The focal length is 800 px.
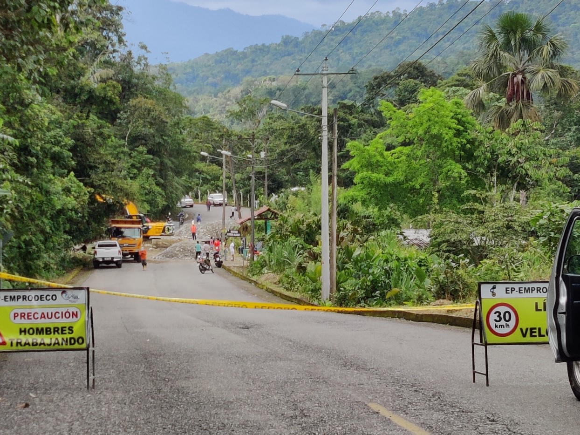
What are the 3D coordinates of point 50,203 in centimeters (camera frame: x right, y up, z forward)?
(-871, 50, 2847)

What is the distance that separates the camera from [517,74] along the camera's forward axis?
123 ft

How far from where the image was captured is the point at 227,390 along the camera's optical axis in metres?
7.98

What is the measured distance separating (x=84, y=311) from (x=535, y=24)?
32036 millimetres

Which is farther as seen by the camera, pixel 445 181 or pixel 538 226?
pixel 445 181

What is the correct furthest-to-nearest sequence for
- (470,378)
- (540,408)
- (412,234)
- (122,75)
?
(122,75)
(412,234)
(470,378)
(540,408)

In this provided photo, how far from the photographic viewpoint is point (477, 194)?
26.7 meters

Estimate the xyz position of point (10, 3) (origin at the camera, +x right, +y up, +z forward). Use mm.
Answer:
(-3303, 2532, 9231)

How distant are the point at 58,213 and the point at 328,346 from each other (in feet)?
80.4

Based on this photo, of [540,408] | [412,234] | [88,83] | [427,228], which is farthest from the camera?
[88,83]

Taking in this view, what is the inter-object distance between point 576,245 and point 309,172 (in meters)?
66.1

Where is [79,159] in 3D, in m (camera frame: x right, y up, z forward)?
(-10.91, 2.98, 40.74)

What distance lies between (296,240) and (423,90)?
44.9 ft

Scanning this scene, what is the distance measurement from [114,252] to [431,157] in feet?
65.4

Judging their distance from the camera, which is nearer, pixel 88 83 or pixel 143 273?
pixel 143 273

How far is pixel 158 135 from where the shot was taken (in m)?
64.1

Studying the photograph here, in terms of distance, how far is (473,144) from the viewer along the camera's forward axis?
40.9 meters

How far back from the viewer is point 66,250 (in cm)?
4188

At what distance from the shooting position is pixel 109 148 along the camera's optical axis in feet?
180

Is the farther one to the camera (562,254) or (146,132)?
(146,132)

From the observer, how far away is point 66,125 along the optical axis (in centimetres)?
3288

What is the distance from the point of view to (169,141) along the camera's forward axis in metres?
65.0

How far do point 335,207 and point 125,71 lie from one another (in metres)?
42.9
